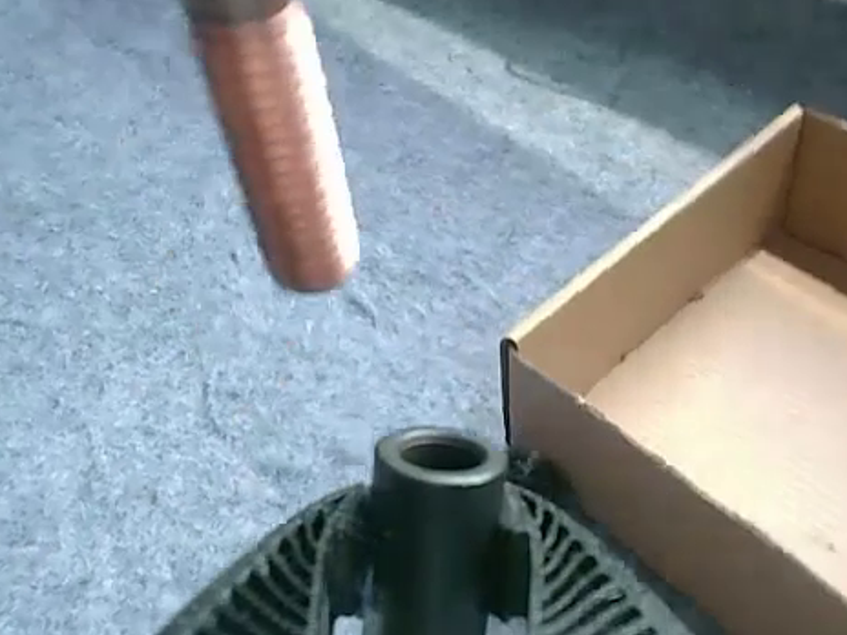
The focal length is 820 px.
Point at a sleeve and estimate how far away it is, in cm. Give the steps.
Location: (429, 595)
Edges: (370, 561), (492, 569)
Apparent span = sqrt((492 - 370)**2 + (569 - 561)**2) = 122 px
Real span ~ 1.7 cm
Depth = focal length * real span / apparent span = 820 * 1.7 / 122 = 11.4 cm
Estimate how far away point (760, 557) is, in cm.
19.1
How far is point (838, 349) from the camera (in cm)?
28.3
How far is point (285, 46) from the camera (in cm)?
7.1
